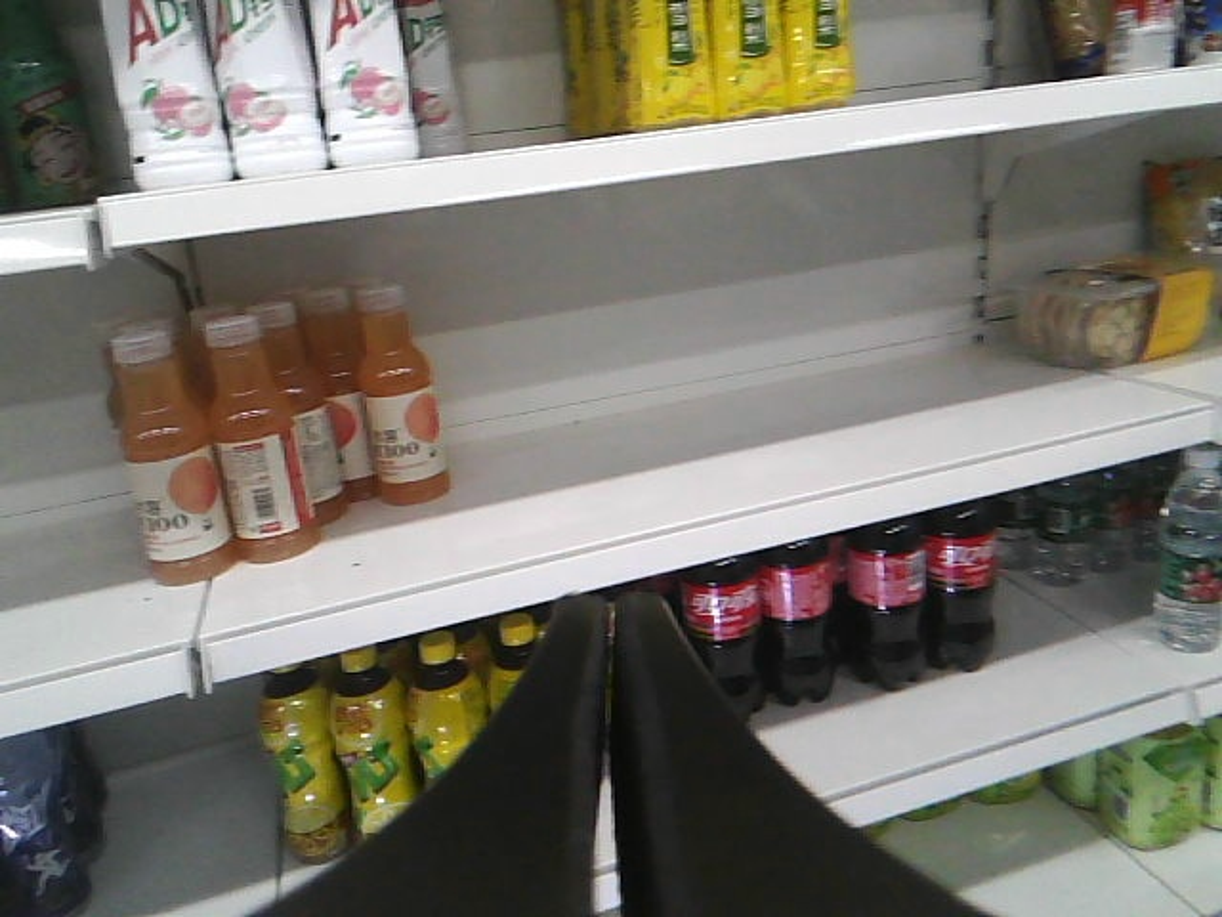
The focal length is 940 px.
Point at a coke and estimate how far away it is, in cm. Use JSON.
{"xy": [961, 533], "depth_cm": 96.2}
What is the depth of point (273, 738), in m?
0.812
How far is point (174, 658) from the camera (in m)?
0.645
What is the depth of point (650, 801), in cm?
7.4
